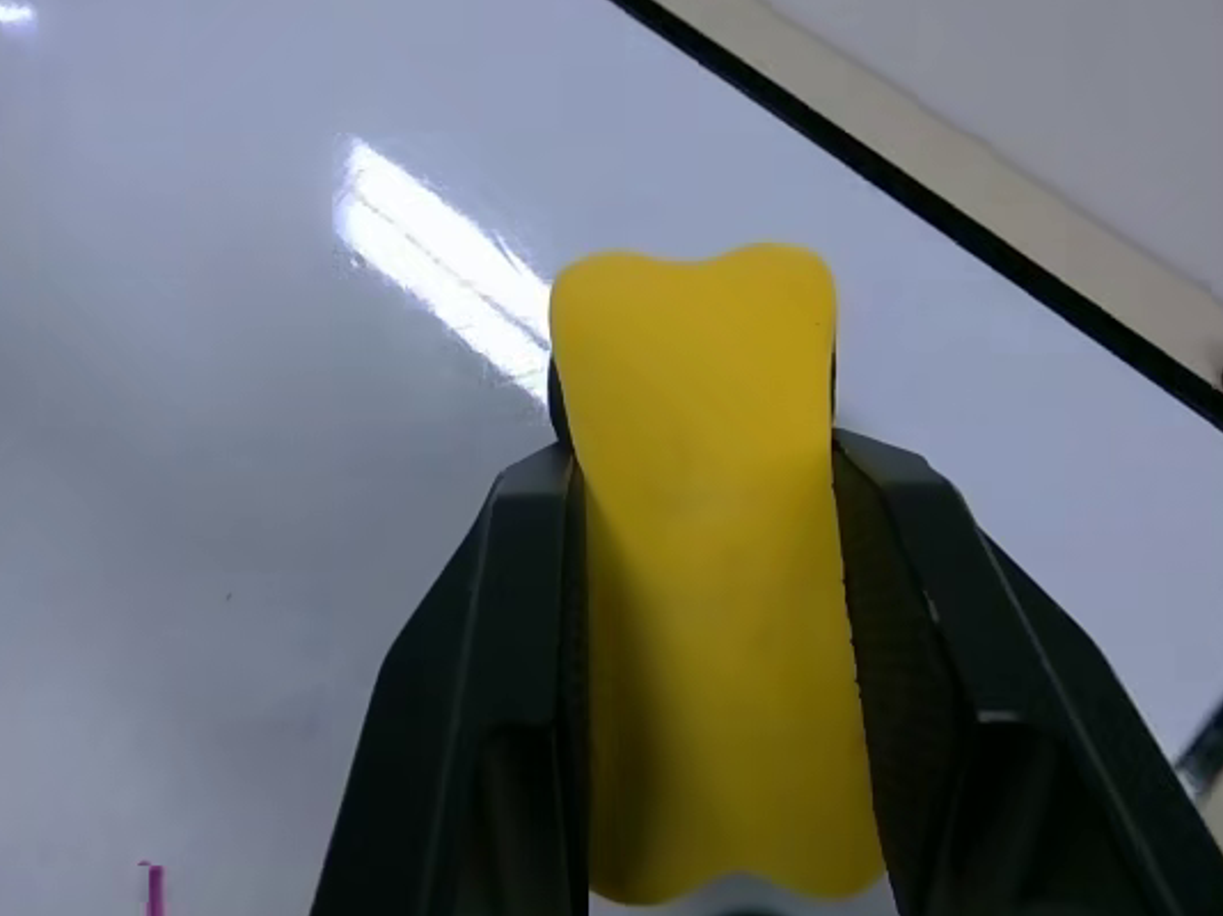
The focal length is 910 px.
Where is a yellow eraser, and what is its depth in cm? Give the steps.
Location: (704, 571)
Endpoints: (695, 262), (737, 872)
Size in the image = sqrt((737 - 695)^2 + (872 - 262)^2) = 611 px
Real size: about 6.1 cm
Distance from the camera = focal length * real size / size in the image = 910 * 6.1 / 611 = 9.1 cm
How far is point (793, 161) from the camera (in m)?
0.138
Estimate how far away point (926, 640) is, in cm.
6.7
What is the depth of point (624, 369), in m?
0.095
